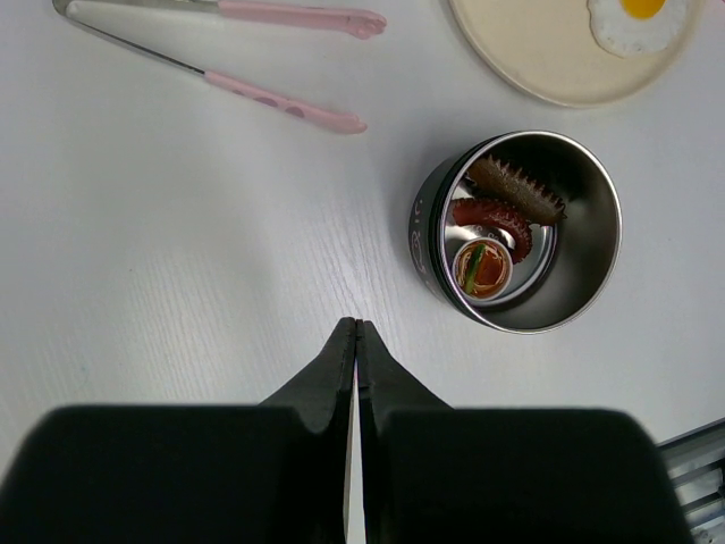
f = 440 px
Looking through the camera, the surface at (64,312) is about twenty-six centimetres away.
Relative to the camera, the surface at (83,49) sits at a depth of twenty-five centimetres.
Seen from the camera, the surface at (246,240) lies at a depth of twenty-eight centimetres.
Relative to the camera, the surface at (185,106) sits at a depth of twenty-six centimetres.
From the lens, the surface at (57,307) is about twenty-six centimetres away.
The surface at (246,240) and the surface at (185,106) are nine centimetres apart.
